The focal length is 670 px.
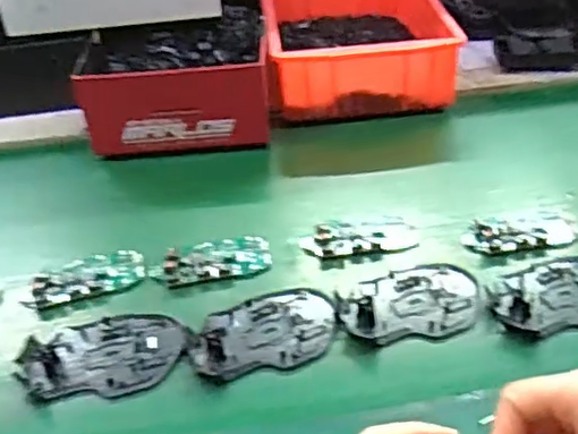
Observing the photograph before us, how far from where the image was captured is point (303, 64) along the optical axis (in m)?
0.706

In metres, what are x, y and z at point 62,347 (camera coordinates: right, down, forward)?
(-0.169, 0.097, 0.516)

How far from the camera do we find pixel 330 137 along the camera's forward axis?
2.659 feet

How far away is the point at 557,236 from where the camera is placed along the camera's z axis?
1.862ft

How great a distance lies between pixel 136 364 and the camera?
500 mm

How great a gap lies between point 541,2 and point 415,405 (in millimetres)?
664

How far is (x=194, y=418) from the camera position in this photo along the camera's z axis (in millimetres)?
462

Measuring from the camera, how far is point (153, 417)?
1.531 ft

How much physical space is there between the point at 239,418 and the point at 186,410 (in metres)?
0.038

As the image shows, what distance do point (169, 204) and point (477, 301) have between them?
369 mm

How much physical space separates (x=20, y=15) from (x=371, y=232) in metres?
0.457

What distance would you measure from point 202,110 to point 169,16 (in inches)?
6.10

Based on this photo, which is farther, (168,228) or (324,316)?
(168,228)

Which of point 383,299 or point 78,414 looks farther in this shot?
point 383,299

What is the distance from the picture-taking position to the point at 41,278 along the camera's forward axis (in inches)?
22.54

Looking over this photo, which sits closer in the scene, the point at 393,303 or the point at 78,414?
the point at 78,414

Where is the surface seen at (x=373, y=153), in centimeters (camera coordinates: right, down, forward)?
(10.3, -7.8, 81.8)

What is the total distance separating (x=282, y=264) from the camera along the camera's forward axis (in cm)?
57.9

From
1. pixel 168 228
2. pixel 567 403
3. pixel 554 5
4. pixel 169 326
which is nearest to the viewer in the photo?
pixel 567 403

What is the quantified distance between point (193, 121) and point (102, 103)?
0.091m

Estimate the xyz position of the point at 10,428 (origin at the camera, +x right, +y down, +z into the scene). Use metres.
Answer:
(-0.188, 0.143, 0.469)

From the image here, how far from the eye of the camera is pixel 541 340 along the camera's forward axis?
1.618 feet

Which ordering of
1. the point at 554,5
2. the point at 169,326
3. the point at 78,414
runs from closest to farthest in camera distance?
1. the point at 78,414
2. the point at 169,326
3. the point at 554,5
